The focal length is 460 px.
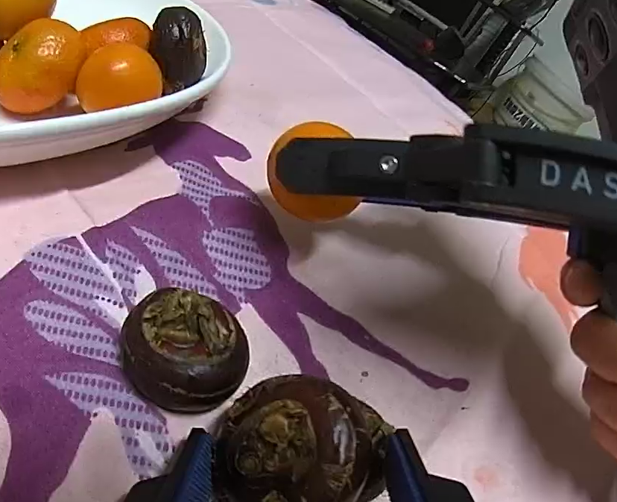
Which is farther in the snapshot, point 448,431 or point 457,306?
point 457,306

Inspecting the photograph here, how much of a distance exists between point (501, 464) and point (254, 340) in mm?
112

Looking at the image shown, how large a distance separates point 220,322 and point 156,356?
21mm

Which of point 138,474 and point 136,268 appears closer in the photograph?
point 138,474

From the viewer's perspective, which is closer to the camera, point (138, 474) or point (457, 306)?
point (138, 474)

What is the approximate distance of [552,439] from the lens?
184 millimetres

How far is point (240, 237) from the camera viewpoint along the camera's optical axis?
18.1 centimetres

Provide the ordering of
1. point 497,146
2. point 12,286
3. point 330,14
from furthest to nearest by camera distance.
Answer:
point 330,14
point 12,286
point 497,146

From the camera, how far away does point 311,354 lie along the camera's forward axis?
0.161 metres

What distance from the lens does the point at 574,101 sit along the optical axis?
1136mm

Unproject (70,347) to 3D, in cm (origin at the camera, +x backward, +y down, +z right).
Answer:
(-11.9, 2.6, -7.0)

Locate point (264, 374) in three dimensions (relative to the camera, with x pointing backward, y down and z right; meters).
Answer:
(-0.146, 0.040, -0.014)

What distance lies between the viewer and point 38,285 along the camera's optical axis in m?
0.126

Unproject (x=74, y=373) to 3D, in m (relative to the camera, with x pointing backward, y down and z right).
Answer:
(-0.115, 0.033, -0.067)

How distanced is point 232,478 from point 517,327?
0.610 feet

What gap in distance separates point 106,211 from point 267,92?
0.152 meters

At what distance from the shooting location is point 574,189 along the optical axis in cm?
9.1

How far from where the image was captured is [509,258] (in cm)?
27.7

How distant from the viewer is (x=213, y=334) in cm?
12.3

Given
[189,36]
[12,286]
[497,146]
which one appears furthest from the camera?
[189,36]

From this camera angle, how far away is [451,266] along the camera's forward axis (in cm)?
23.9

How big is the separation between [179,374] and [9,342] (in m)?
0.053
